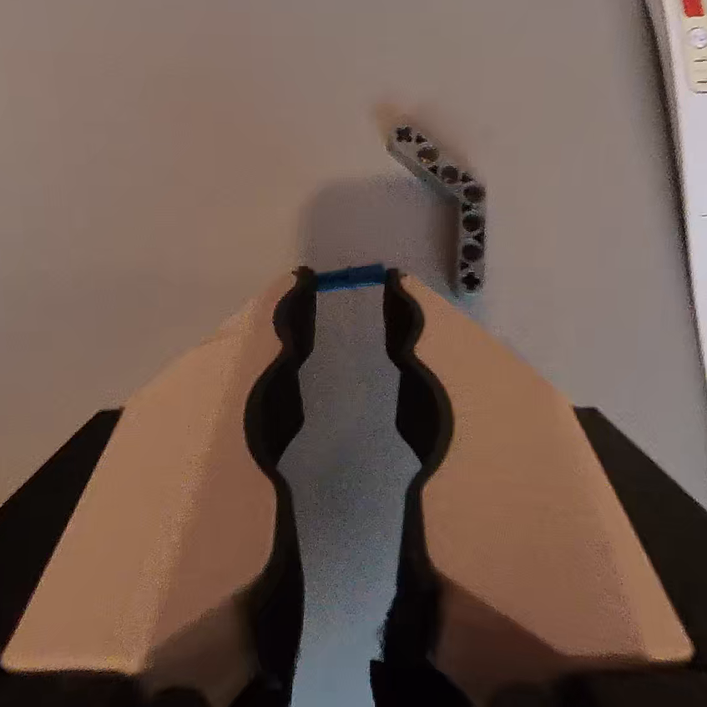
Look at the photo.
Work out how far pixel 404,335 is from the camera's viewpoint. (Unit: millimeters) 122
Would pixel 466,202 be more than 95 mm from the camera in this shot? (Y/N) Y
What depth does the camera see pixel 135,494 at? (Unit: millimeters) 82
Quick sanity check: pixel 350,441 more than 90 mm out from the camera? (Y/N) Y
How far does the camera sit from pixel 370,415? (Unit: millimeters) 176
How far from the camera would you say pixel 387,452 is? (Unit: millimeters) 175
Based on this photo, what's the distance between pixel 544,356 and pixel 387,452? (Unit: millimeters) 50
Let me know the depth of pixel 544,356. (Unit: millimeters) 180
